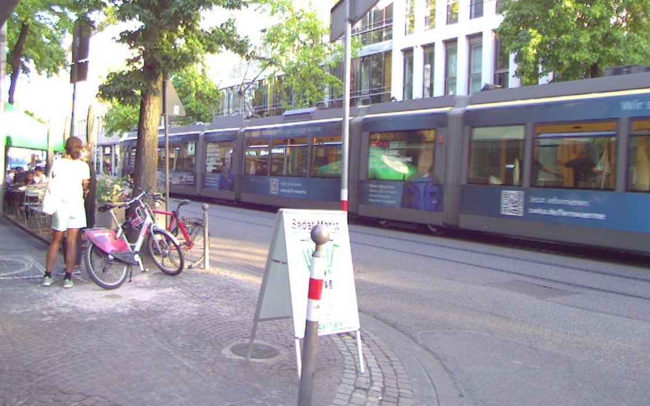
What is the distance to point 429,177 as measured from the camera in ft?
46.7

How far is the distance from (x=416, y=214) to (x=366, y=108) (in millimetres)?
3481

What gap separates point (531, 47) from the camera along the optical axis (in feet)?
57.2

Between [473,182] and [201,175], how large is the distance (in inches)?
544

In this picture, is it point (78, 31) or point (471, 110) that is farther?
point (471, 110)

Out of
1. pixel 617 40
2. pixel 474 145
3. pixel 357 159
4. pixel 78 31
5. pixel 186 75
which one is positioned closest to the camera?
pixel 78 31

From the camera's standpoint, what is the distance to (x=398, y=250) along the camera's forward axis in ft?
35.3

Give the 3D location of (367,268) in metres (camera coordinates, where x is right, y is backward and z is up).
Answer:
(0.62, -8.81, -0.94)

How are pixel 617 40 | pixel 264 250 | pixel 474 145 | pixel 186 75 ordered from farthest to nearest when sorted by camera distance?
pixel 186 75, pixel 617 40, pixel 474 145, pixel 264 250

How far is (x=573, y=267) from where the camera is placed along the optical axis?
32.1 feet

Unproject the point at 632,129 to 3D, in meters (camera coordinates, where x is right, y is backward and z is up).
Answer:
(5.29, -10.71, 1.24)

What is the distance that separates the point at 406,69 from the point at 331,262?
74.3 feet

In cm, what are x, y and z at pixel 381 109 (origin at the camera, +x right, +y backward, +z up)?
(147, -1550, 241)

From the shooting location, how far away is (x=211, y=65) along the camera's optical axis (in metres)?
41.8

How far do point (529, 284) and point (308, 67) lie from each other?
22.7m

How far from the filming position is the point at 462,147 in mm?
13483

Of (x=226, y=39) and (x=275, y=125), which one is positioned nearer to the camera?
(x=226, y=39)

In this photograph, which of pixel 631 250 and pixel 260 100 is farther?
pixel 260 100

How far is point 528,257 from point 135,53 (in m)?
7.56

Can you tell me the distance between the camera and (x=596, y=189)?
36.6 ft

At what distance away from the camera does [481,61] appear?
84.5ft

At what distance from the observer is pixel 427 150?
46.7 feet

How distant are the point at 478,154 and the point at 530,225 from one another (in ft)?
6.39
